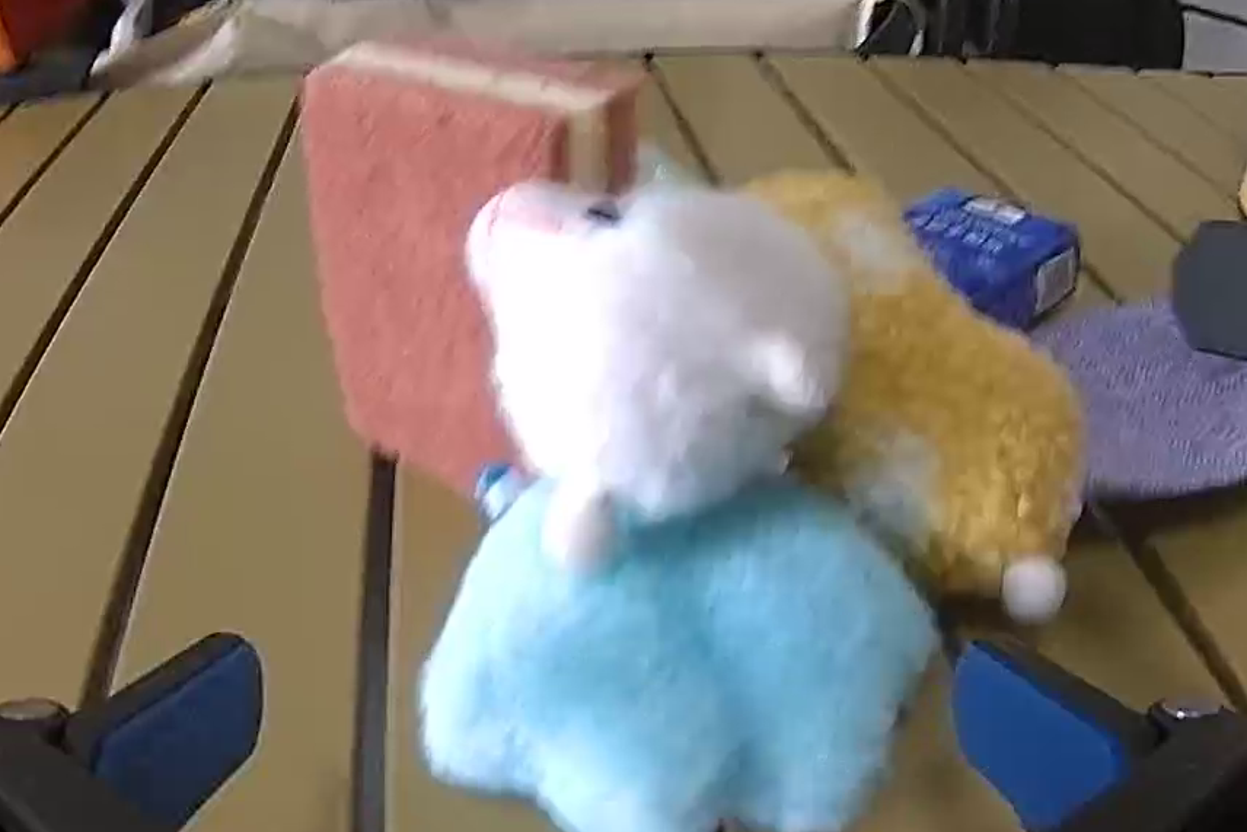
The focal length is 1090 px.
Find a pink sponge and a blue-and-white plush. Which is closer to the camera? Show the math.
Pink sponge: pixel (411, 128), depth ≈ 21.5 cm
Blue-and-white plush: pixel (734, 668), depth ≈ 17.2 cm
Comparison: 17.2 < 21.5
Answer: blue-and-white plush
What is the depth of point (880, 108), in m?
0.507
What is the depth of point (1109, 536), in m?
0.244
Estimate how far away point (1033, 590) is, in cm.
19.9
